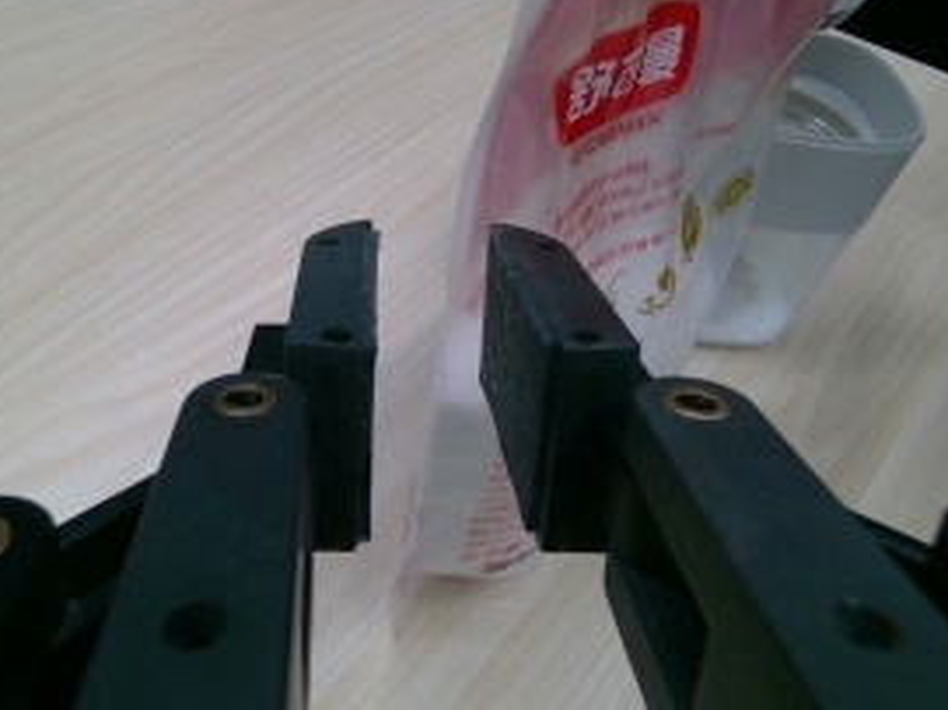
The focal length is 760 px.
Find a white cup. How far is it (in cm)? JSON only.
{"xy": [837, 159], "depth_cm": 23.5}
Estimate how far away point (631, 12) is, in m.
0.120
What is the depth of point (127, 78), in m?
0.411
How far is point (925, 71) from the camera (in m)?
0.483
